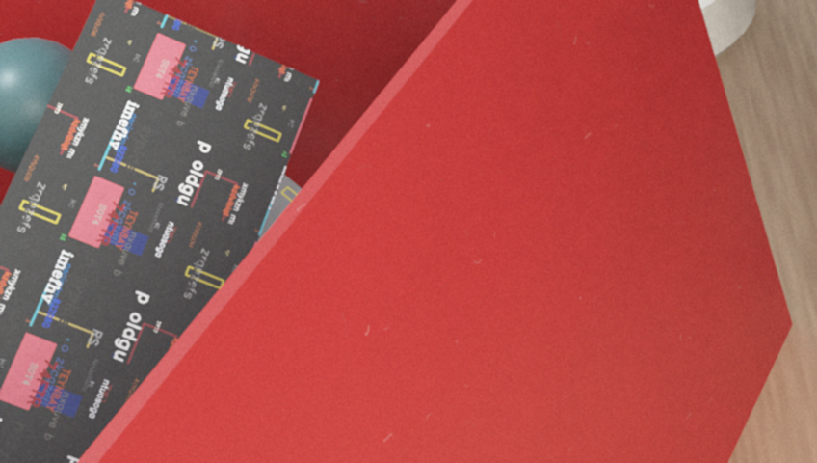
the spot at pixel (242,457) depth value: 31 cm
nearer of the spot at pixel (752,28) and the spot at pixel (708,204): the spot at pixel (708,204)
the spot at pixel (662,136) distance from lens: 45 cm
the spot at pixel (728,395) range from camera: 51 cm
